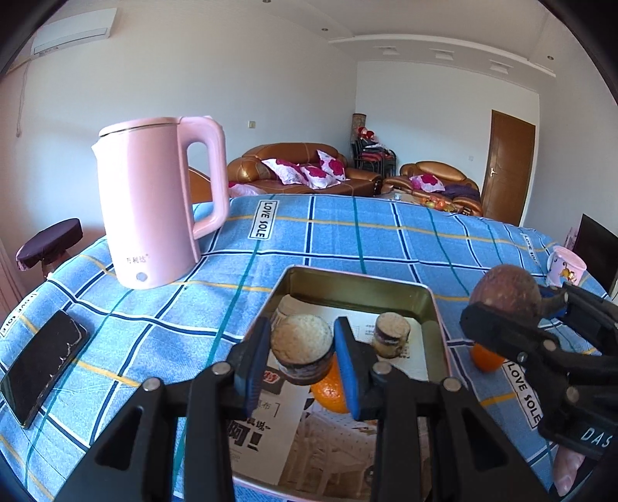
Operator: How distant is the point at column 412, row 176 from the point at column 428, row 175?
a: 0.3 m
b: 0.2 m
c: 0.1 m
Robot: a: 0.3 m
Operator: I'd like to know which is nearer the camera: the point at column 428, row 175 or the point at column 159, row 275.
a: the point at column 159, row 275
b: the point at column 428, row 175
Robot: a: the point at column 159, row 275
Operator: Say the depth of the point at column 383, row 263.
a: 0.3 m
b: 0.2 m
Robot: a: 0.3 m
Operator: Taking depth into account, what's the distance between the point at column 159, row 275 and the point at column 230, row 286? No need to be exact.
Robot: 0.1 m
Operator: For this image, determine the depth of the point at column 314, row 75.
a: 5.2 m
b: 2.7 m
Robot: b: 2.7 m
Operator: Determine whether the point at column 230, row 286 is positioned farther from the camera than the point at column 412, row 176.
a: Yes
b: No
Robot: b: No
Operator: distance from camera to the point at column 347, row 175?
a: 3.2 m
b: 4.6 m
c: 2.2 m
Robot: a: 3.2 m
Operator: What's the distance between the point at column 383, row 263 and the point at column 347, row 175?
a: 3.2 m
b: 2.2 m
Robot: a: 3.2 m
